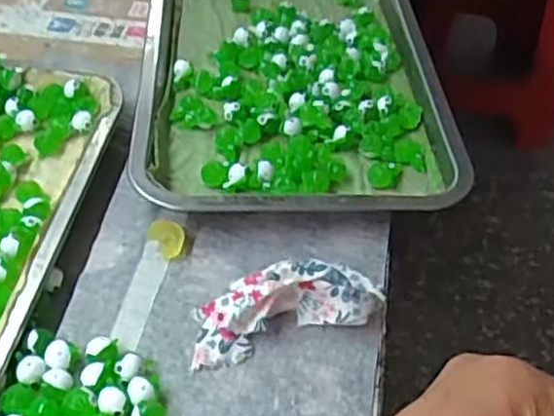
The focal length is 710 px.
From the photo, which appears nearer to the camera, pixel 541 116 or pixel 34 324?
pixel 34 324

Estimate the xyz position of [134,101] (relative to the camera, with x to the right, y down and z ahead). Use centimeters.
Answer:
(-9.9, -7.4, 49.3)

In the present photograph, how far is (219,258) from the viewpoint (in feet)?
1.35

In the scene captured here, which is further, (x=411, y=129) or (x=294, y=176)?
(x=411, y=129)

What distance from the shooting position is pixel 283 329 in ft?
1.24

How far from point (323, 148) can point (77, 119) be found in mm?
165

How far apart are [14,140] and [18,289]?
13.7 centimetres

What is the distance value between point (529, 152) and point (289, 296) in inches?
41.13

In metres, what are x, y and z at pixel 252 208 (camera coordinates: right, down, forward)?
(-0.014, 0.000, 0.410)

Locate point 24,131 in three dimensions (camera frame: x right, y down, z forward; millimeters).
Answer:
(-167, -51, 470)

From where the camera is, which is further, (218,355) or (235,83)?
(235,83)

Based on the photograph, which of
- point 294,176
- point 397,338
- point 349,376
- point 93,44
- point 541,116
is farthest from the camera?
point 541,116

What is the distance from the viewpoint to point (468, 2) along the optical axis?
1.21m

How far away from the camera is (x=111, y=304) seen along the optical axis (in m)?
0.39

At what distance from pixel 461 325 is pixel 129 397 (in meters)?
0.89

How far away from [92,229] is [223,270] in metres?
0.09

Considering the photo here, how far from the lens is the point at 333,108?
474 millimetres

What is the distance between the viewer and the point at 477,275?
1205 millimetres

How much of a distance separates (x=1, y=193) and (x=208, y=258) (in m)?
0.14

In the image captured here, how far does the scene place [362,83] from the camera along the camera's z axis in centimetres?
50.1

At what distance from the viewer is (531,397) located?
9.29 inches

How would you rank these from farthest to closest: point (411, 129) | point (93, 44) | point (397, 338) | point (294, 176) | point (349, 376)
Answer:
point (397, 338), point (93, 44), point (411, 129), point (294, 176), point (349, 376)

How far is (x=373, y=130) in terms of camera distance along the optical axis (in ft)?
1.51
